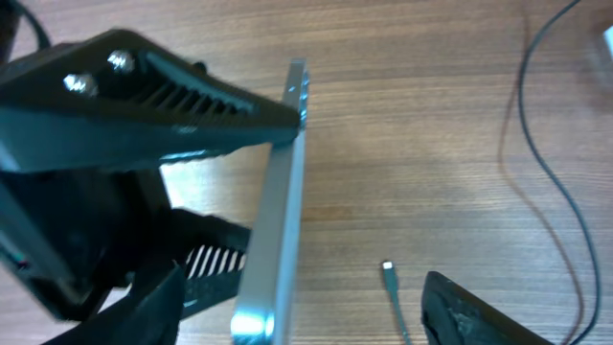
- What is the distance between the camera and pixel (219, 143)?
- 0.096 meters
- Length of the straight line joining pixel (556, 88) and pixel (219, 143)?
- 0.410 meters
- If I'm looking through this camera, how far away is pixel (522, 270)?
- 0.325 meters
